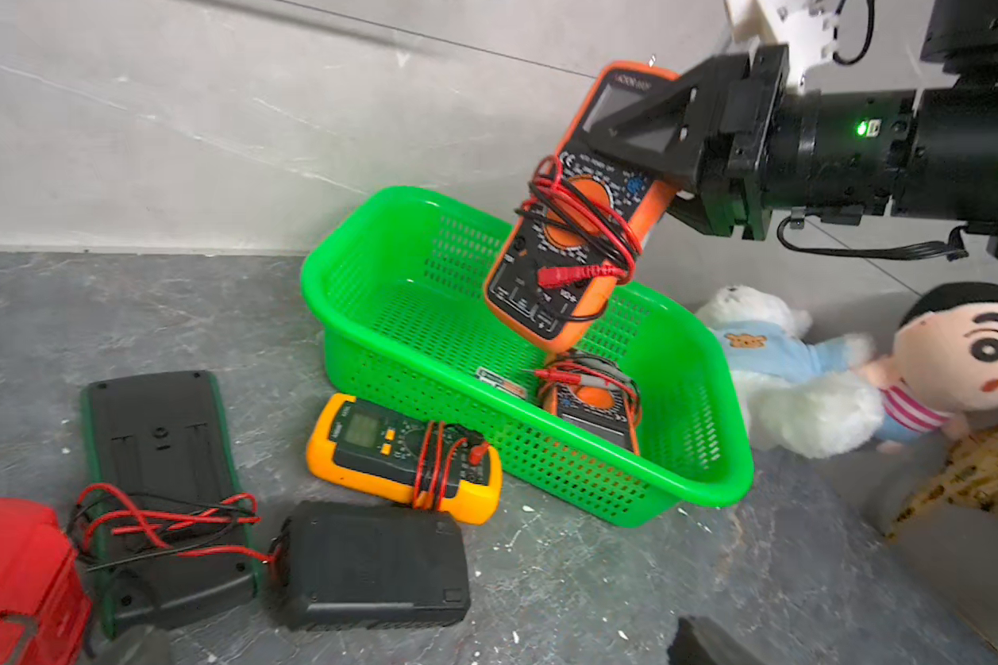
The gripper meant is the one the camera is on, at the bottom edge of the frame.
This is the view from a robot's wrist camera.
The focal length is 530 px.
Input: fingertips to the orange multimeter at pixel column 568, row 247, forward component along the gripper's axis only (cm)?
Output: about 27.3 centimeters
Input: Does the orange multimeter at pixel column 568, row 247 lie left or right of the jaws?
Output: right
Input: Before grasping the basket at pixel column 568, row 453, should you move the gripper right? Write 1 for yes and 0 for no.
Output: 1
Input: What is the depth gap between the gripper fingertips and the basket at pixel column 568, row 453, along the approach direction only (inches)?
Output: about 10.4 inches
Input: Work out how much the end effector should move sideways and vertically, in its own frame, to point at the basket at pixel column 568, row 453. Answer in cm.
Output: 11.0 centimeters to the right, 15.4 centimeters down
